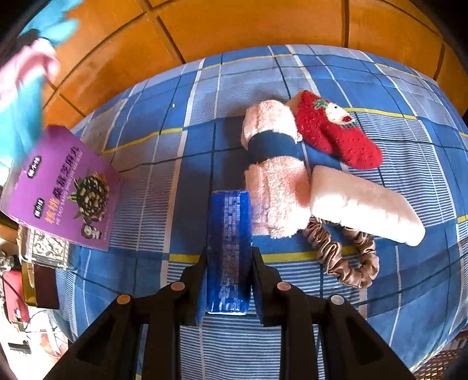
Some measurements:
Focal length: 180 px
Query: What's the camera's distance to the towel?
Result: 4.7 inches.
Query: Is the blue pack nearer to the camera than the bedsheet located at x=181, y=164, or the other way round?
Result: The blue pack.
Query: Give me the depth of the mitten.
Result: 5.0 inches.
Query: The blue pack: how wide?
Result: 1.1 inches.
